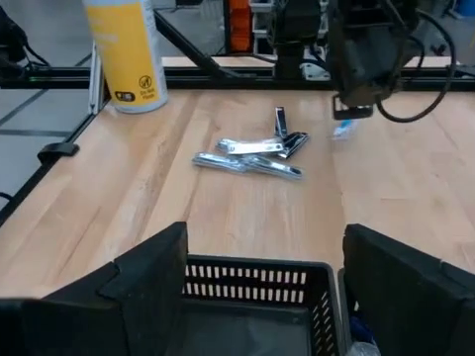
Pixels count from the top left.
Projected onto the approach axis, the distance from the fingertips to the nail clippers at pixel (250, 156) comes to 337 millimetres.
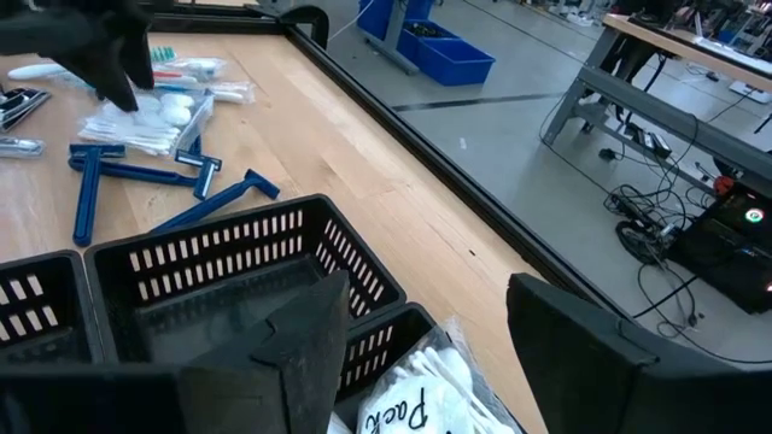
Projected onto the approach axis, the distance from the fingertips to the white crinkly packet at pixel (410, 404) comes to 58 millimetres.
